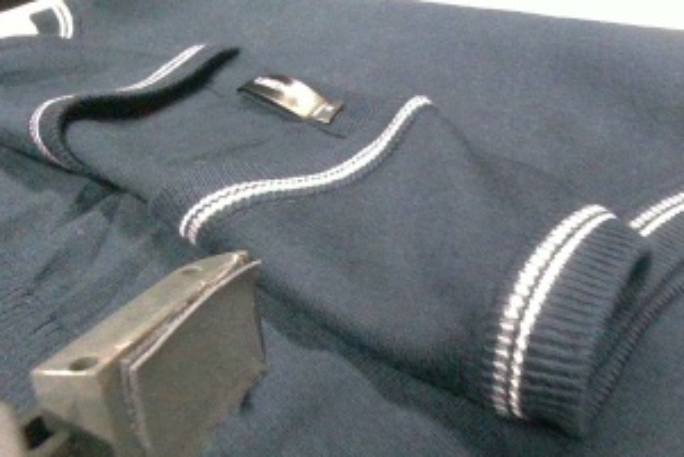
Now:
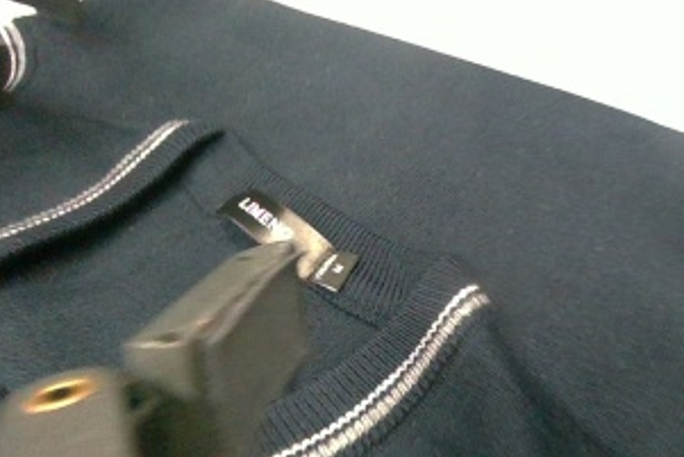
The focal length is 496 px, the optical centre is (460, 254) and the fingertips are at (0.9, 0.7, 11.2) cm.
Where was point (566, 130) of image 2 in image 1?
[491, 30]
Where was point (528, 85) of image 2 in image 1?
[463, 8]
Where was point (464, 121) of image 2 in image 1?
[419, 35]
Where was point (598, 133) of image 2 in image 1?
[514, 30]
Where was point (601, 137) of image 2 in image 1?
[515, 32]
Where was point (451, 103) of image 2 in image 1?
[408, 26]
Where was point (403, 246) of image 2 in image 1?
[375, 97]
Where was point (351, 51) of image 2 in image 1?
[332, 6]
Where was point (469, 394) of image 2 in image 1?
[422, 151]
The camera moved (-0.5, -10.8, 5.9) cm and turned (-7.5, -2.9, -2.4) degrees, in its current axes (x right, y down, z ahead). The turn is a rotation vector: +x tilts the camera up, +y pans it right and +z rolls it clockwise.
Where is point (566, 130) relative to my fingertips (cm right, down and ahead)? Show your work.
In image 1: (491, 30)
Lens distortion: small
With the camera's turn undone = (491, 30) rotated by (7.5, 2.9, 2.4) degrees = (531, -53)
Disparity in y = -53 - 130 = -183 px
Pixels from centre = -53 - 254 = -307 px
Depth = (focal length · move down - pixels from centre · move ahead) / disparity = (496 · (-10.8) - (-307) · 5.9) / (-183) = (-5356.8 - (-1811.3)) / (-183) = -3545.5 / (-183) = 19.4 cm
Right of the camera = (x - centre x) · depth / focal length = (566 - 460) · 19.4 / 496 = 4.1 cm
Down from the camera = (y - centre y) · depth / focal length = (130 - 254) · 19.4 / 496 = -4.8 cm
From the fingertips = (right, down, depth) - fingertips = (4.1, -4.8, 19.4) - (0.9, 0.7, 11.2) = (3.2, -5.5, 8.2) cm
Would closing now pinch that exact spot? no
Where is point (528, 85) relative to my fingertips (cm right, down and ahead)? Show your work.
In image 1: (463, 8)
Lens distortion: small
With the camera's turn undone = (463, 8) rotated by (7.5, 2.9, 2.4) degrees = (502, -79)
Disparity in y = -79 - 85 = -164 px
Pixels from centre = -79 - 254 = -333 px
Depth = (focal length · move down - pixels from centre · move ahead) / disparity = (496 · (-10.8) - (-333) · 5.9) / (-164) = (-5356.8 - (-1964.7)) / (-164) = -3392.1 / (-164) = 20.7 cm
Right of the camera = (x - centre x) · depth / focal length = (528 - 460) · 20.7 / 496 = 2.8 cm
Down from the camera = (y - centre y) · depth / focal length = (85 - 254) · 20.7 / 496 = -7.1 cm
From the fingertips = (right, down, depth) - fingertips = (2.8, -7.1, 20.7) - (0.9, 0.7, 11.2) = (1.9, -7.8, 9.5) cm
Would closing now pinch that exact spot? no
